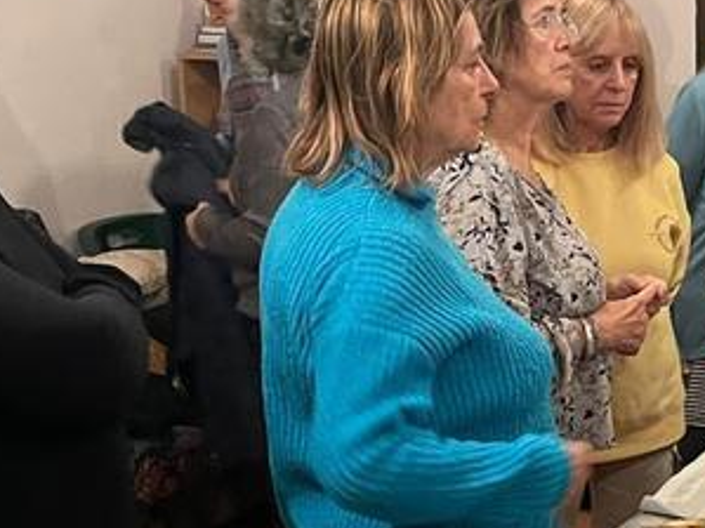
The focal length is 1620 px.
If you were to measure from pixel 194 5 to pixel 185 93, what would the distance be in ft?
1.00

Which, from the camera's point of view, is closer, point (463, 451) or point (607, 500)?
point (463, 451)

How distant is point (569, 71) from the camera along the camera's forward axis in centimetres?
245

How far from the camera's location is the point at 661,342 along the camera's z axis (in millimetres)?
2669

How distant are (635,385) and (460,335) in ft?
2.93

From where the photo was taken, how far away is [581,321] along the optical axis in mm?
2348

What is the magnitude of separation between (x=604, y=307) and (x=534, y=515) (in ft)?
1.82

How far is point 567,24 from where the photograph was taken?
7.93ft

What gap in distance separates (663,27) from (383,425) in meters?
3.41

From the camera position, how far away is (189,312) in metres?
4.09

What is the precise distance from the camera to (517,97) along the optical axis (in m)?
2.43

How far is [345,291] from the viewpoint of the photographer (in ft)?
5.94

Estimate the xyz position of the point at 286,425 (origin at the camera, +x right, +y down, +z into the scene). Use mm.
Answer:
(-77, 194, 1985)

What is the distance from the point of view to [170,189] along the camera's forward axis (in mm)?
4223

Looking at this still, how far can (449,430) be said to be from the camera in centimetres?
188

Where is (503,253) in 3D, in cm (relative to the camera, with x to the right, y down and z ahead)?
(21, -1, 224)

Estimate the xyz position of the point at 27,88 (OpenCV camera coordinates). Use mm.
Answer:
(-914, -501, 4754)

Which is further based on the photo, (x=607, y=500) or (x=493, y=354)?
(x=607, y=500)

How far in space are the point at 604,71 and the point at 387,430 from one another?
1130mm

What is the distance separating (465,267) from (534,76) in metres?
0.56
